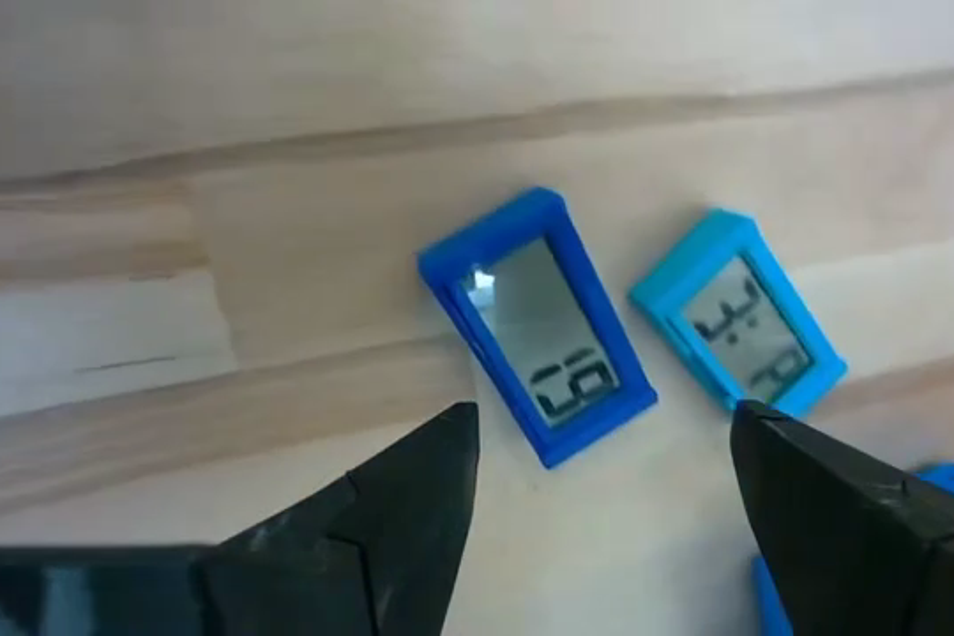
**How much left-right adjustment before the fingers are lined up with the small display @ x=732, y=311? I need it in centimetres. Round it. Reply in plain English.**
The horizontal offset in the image from the tool tip to the small display @ x=732, y=311 is 4 centimetres to the right.

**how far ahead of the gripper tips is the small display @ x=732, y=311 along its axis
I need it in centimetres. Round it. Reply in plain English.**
The forward distance from the fingertips along the gripper's axis to the small display @ x=732, y=311 is 5 centimetres.

